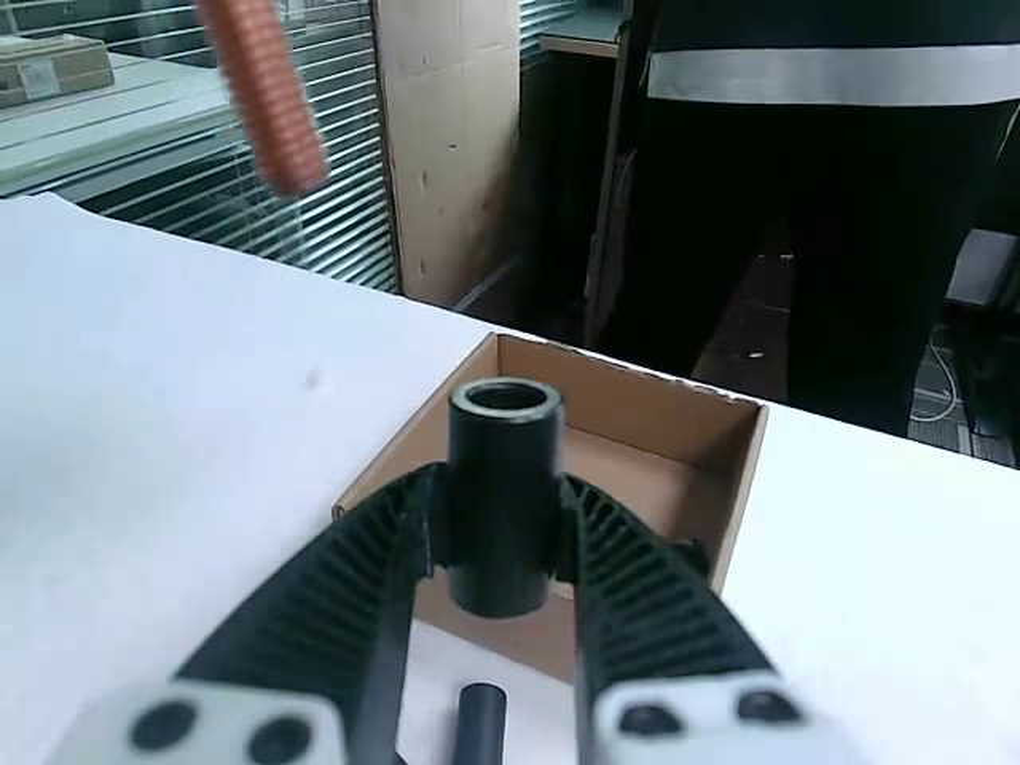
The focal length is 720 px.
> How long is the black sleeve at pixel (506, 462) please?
4.8 centimeters
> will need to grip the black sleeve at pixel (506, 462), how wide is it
2.1 centimeters
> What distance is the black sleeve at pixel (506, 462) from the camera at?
12.9 centimeters
